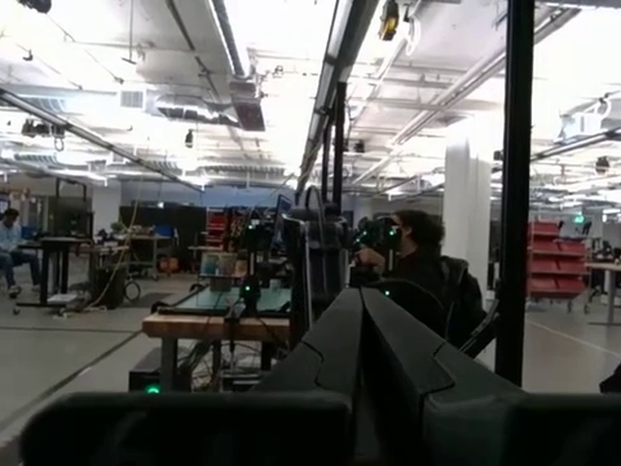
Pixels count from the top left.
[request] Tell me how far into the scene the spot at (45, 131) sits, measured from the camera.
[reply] Roughly 567.6 cm.
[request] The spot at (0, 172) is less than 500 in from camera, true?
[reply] Yes.
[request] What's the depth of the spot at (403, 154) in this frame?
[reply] I'd say 549.4 cm.
